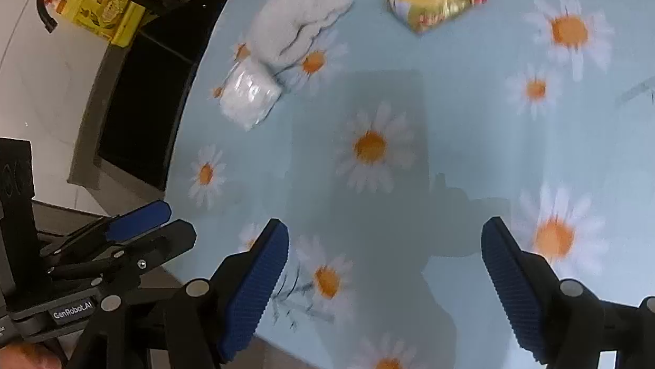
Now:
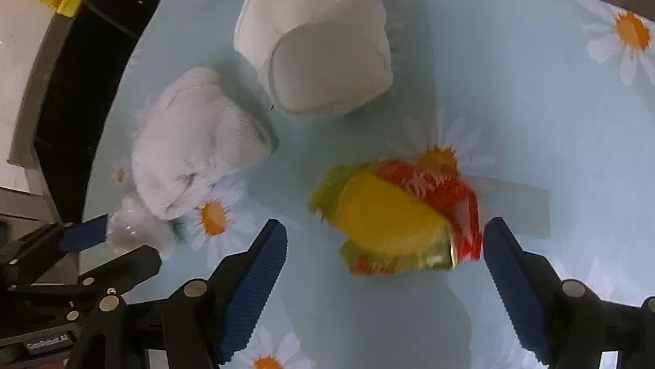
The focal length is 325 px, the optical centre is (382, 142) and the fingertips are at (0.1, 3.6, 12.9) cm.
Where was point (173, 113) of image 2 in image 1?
out of view
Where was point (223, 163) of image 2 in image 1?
[323, 11]
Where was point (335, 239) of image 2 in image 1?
[404, 10]
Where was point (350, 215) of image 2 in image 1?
out of view
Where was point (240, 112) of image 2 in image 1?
out of view
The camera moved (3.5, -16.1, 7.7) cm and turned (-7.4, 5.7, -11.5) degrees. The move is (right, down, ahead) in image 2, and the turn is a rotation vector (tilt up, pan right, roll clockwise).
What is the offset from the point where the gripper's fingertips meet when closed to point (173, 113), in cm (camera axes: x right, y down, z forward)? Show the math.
Same point in image 1: out of view, so can't triangulate
Depth ≈ 14.0 cm
Right of the camera ≈ -10.6 cm
Down from the camera ≈ -1.4 cm
From the fingertips = (right, down, depth) - fingertips = (-10.6, -1.4, 14.0) - (0.1, 3.6, 12.9) = (-10.7, -5.0, 1.1) cm
Would closing now pinch that exact spot? no
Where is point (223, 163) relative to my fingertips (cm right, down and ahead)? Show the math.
Same point in image 1: (323, 11)
Lens distortion: too large to triangulate
Depth ≈ 14.9 cm
Right of the camera ≈ -8.0 cm
Down from the camera ≈ 1.1 cm
From the fingertips = (right, down, depth) - fingertips = (-8.0, 1.1, 14.9) - (0.1, 3.6, 12.9) = (-8.1, -2.5, 2.0) cm
Would closing now pinch that exact spot? no
